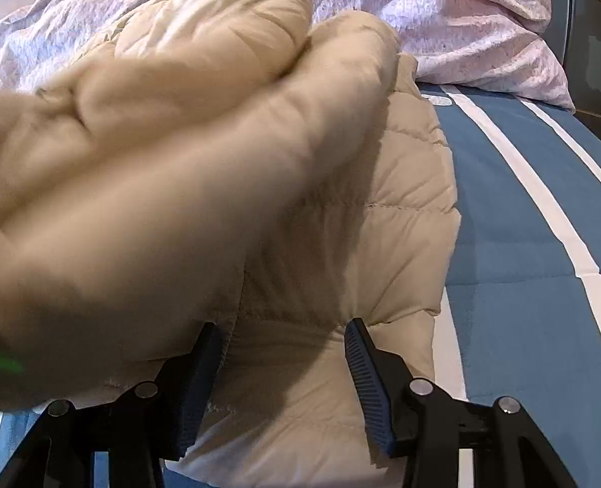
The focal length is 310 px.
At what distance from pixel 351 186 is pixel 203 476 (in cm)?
12.1

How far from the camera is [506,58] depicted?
0.991 feet

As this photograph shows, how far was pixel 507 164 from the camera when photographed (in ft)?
0.74

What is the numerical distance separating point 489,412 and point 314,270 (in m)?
0.08

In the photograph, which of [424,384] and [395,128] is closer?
[424,384]

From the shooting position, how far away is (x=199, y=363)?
3.22 inches

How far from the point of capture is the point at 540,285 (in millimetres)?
143

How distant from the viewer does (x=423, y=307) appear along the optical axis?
0.369 ft

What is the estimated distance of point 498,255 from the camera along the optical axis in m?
0.16

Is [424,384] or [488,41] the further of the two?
[488,41]

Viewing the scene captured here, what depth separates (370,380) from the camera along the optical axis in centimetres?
8.2

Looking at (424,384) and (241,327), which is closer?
(424,384)

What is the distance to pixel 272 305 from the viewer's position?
0.12 meters

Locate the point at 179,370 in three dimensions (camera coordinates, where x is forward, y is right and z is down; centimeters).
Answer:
(7.8, -3.4, 3.5)

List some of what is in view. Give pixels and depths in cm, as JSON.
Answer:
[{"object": "jacket", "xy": [364, 236], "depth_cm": 11.5}]

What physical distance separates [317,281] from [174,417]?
7.0cm

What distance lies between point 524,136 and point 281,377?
0.34 meters

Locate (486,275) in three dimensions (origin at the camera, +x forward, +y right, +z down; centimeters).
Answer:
(15.3, 10.6, 1.7)
